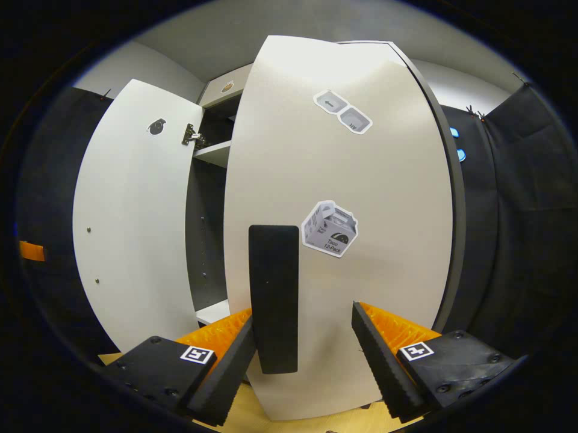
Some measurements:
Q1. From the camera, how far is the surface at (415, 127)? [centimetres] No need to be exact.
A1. About 17cm

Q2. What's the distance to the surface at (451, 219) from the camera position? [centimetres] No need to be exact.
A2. About 16cm

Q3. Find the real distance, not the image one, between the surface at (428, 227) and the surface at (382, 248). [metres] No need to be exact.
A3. About 0.06m

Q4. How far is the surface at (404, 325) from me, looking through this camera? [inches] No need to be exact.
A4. About 3in

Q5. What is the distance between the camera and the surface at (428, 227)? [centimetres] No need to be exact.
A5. About 17cm

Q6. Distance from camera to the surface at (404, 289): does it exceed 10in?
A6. No

